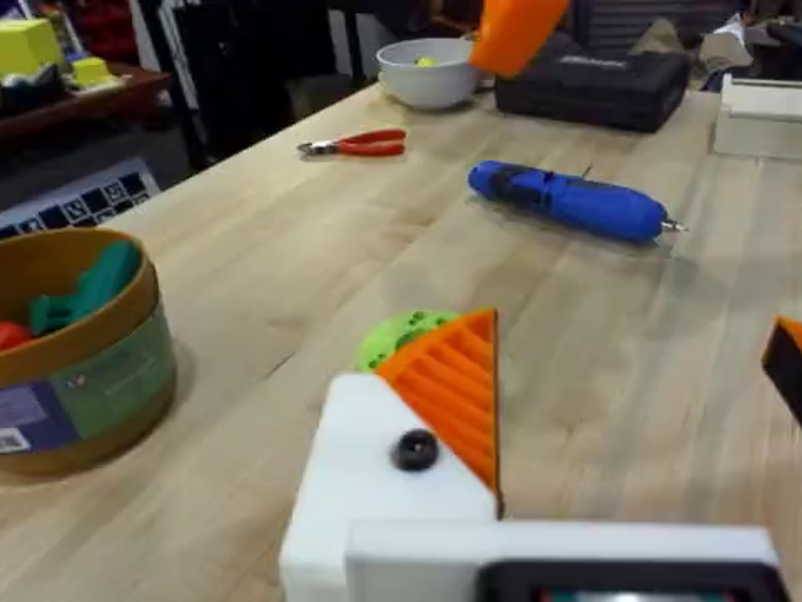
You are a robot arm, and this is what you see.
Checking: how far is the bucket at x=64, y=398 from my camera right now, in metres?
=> 0.328 metres.
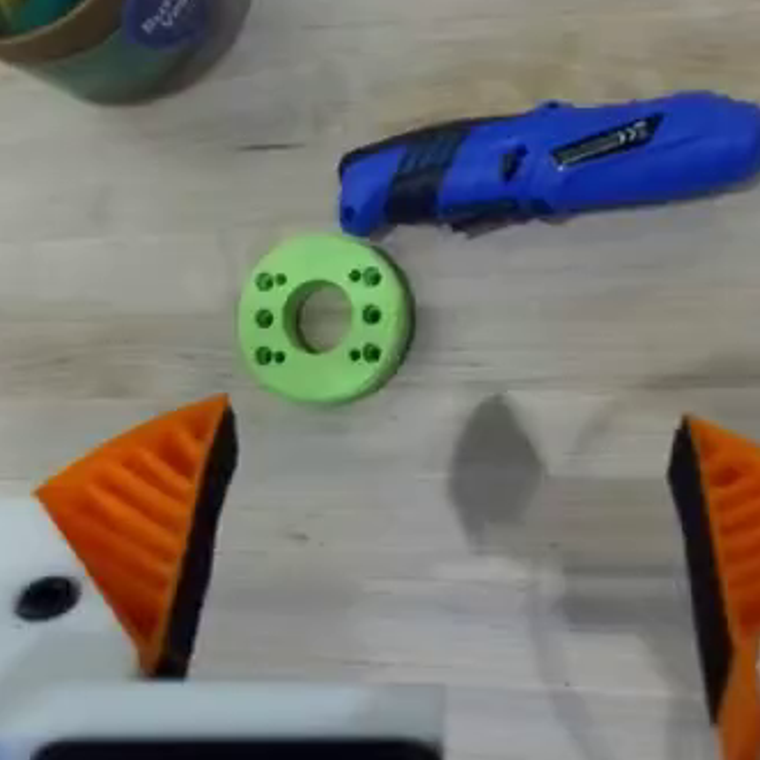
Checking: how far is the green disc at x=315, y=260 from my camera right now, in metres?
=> 0.427 metres.
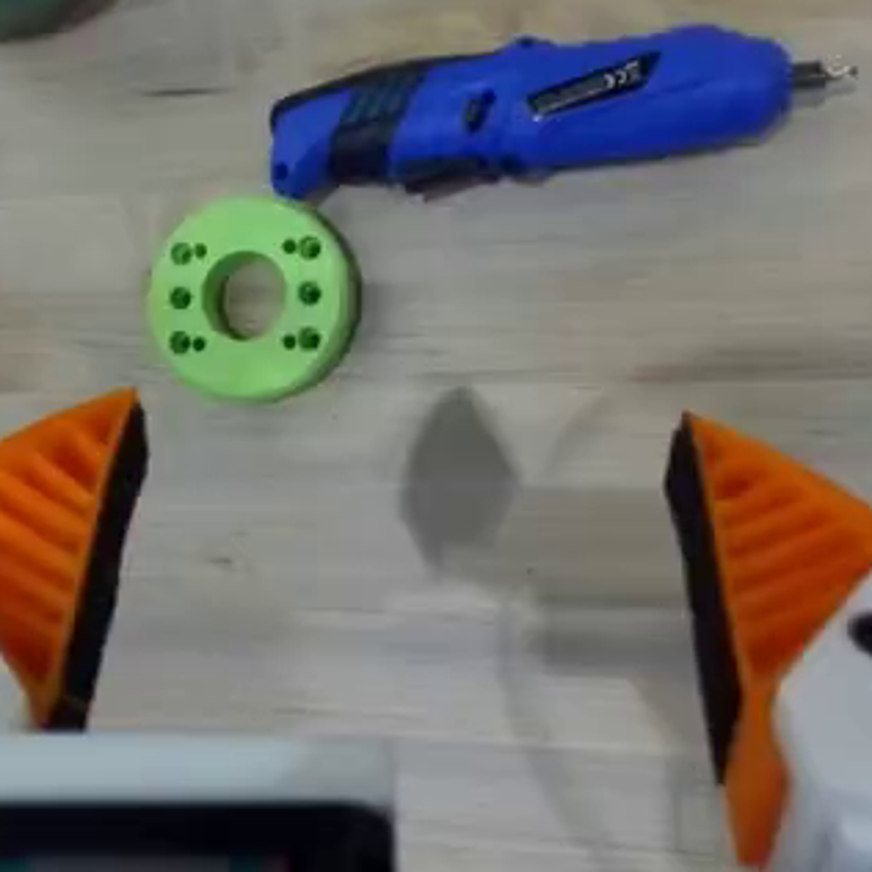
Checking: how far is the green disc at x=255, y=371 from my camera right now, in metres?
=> 0.421 metres.
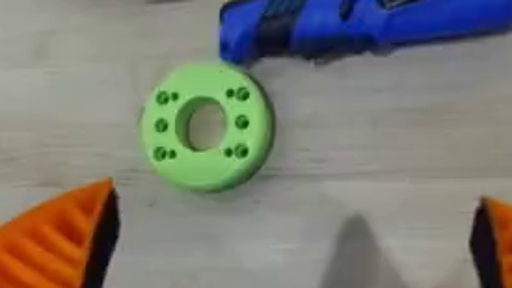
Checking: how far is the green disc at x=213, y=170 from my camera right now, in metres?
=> 0.448 metres.
